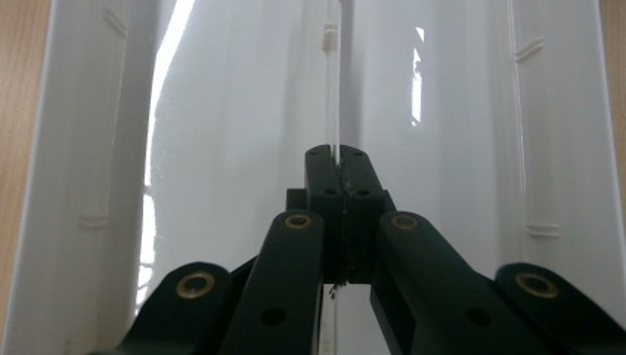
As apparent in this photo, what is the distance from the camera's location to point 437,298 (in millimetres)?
57

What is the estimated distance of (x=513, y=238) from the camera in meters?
0.18

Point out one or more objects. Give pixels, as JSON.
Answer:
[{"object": "bin", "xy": [95, 148]}, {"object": "thin white divider sheet", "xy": [335, 89]}]

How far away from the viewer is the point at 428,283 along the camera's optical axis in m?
0.06

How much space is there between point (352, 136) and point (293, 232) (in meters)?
0.12

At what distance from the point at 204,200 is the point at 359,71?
0.12 meters

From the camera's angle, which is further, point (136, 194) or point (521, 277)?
point (136, 194)

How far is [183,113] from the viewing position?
18.5 cm

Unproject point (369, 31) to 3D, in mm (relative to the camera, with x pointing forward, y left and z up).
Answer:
(196, -36, 89)

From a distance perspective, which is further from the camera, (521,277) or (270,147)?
(270,147)

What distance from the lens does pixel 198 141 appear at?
18.3 cm

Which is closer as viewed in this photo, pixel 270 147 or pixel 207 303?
pixel 207 303

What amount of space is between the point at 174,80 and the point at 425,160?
15.6 cm

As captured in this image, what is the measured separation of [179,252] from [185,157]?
0.174ft

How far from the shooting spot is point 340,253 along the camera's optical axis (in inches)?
3.44

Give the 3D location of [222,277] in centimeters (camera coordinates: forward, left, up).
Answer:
(6.2, 1.7, -1.9)

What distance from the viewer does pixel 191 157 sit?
18.2 centimetres

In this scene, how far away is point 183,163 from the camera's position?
0.596 ft
